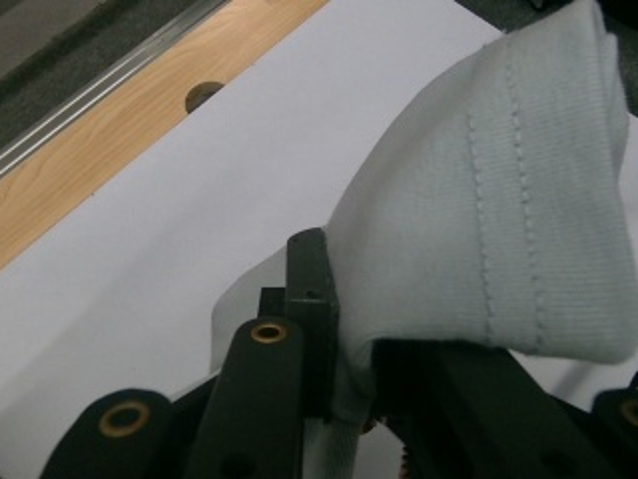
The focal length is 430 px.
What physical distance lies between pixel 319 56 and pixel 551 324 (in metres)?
0.404

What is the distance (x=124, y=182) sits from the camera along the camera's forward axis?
383mm

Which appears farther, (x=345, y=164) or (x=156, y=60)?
(x=156, y=60)

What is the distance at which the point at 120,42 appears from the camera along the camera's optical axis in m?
1.182

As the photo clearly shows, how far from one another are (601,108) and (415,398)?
0.181 ft

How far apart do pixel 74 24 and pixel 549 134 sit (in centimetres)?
147.8

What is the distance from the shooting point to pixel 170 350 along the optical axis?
1.105 feet

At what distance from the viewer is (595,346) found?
0.070 m

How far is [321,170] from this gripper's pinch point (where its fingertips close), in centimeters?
28.0

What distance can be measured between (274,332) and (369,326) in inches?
0.68

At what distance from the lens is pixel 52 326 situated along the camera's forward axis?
0.342m

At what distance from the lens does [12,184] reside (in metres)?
0.405

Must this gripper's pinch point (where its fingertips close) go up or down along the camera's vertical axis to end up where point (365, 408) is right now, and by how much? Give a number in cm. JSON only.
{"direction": "down", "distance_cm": 2.6}

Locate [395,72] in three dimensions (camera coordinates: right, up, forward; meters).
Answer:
(0.073, 0.159, 0.418)

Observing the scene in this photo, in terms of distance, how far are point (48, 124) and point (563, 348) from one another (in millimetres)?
1315

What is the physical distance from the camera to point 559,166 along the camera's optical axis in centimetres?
7.1

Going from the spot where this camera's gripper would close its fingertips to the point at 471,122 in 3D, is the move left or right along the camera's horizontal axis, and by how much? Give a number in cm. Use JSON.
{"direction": "right", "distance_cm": 2.4}

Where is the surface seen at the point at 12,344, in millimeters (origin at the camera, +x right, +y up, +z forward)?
(-252, -86, 338)

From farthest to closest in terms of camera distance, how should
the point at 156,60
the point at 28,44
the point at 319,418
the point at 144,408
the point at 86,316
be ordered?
1. the point at 28,44
2. the point at 156,60
3. the point at 86,316
4. the point at 319,418
5. the point at 144,408

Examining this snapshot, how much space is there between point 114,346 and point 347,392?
0.309 metres

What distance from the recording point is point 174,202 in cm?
37.7

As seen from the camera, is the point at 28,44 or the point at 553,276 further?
the point at 28,44

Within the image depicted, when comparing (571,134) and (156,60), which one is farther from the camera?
(156,60)

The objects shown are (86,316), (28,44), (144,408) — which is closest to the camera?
(144,408)

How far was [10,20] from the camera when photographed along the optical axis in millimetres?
1205

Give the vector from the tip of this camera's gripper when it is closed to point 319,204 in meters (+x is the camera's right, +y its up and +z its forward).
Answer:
(-0.002, 0.038, 0.262)

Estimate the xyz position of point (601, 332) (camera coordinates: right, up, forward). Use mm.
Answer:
(43, -14, 69)
